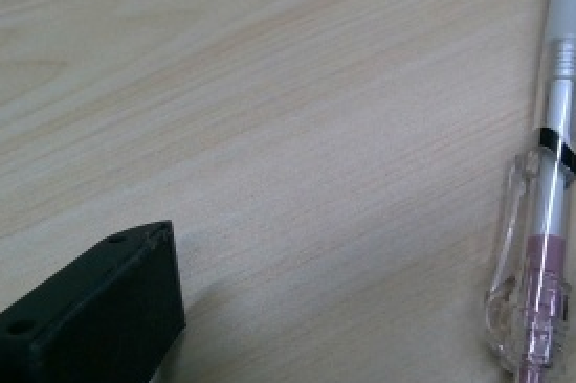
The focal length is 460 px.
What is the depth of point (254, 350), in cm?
9.9
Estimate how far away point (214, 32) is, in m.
0.135
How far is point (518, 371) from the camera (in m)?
0.093
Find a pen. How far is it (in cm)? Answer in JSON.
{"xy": [545, 227], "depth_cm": 10.4}
